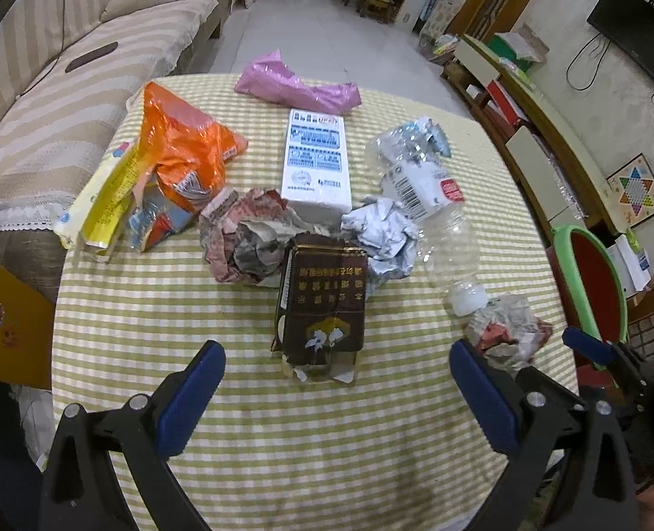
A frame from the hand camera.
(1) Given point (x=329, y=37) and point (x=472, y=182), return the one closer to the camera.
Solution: Point (x=472, y=182).
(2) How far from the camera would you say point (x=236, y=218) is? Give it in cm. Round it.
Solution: Roughly 14 centimeters.
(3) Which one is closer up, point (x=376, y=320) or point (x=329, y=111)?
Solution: Point (x=376, y=320).
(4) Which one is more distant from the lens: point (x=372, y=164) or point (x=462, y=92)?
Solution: Point (x=462, y=92).
